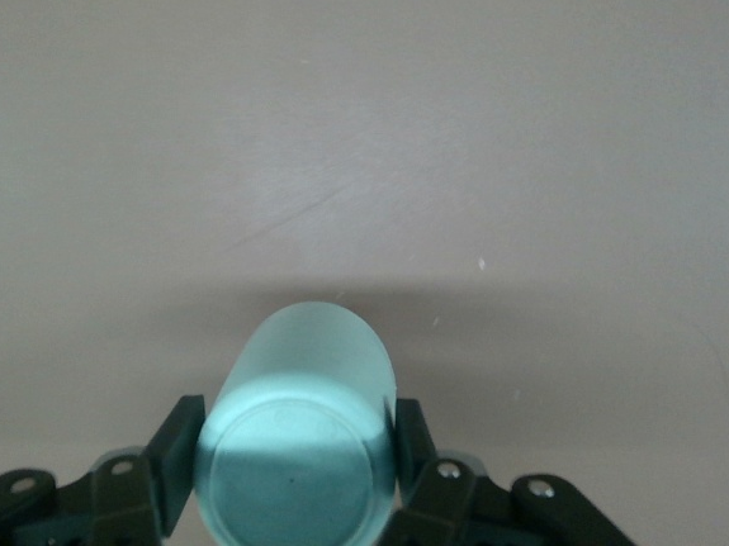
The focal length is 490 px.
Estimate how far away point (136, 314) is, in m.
0.289
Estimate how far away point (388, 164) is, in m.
0.282
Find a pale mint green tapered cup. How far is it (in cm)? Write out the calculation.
Location: (294, 466)
Edge pixels: (204, 424), (392, 424)
Span in pixels = 392 - 204 = 188 px
Physical span ~ 5.1 cm
Depth = focal length * physical span / span in pixels = 490 * 5.1 / 188 = 13.3 cm
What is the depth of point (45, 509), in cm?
10.2
